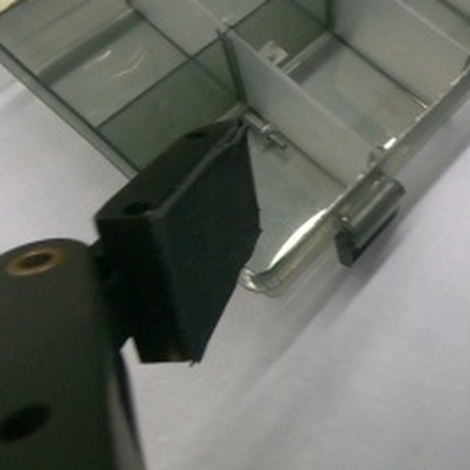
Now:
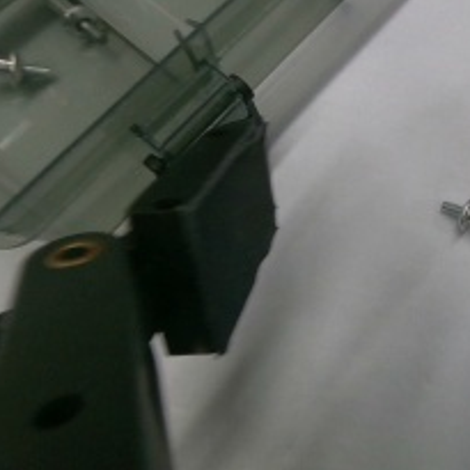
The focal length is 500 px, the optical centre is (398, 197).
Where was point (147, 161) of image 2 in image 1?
[337, 237]
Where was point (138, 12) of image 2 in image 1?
[331, 136]
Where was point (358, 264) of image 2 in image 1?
[462, 317]
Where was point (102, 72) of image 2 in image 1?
[276, 169]
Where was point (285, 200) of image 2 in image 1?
[408, 267]
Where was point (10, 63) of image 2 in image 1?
hidden
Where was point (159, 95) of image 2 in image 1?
[356, 194]
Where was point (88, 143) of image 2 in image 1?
[317, 225]
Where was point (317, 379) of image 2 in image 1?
[435, 403]
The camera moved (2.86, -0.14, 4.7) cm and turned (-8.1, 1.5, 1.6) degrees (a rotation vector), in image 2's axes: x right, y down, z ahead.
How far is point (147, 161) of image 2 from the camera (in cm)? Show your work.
In image 1: (337, 237)
Lens distortion: small
Corrected for the turn = (337, 237) rotated by (8.1, -1.5, -1.6) degrees = (324, 168)
Shift in x = 324 - 147 = 177 px
Pixels from centre = 324 - 398 = -74 px
Depth = (focal length · move right - pixels from centre · move ahead) / shift = (500 · 2.86 - (-74) · 4.7) / 177 = (1430 - (-347.8)) / 177 = 1777.8 / 177 = 10.0 cm
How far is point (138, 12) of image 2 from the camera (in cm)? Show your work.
In image 1: (331, 136)
Lens distortion: small
Corrected for the turn = (331, 136) rotated by (8.1, -1.5, -1.6) degrees = (313, 64)
Shift in x = 313 - 138 = 175 px
Pixels from centre = 313 - 398 = -85 px
Depth = (focal length · move right - pixels from centre · move ahead) / shift = (500 · 2.86 - (-85) · 4.7) / 175 = (1430 - (-399.5)) / 175 = 1829.5 / 175 = 10.5 cm
